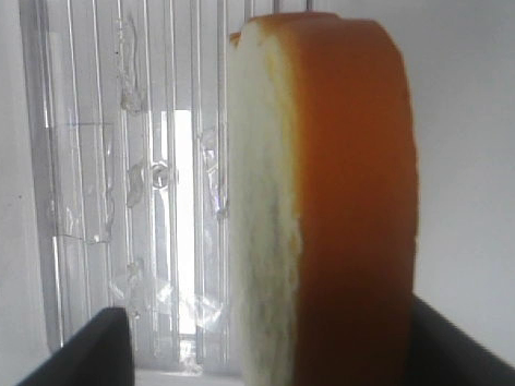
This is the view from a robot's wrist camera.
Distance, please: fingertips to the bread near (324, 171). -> 4.9 centimetres
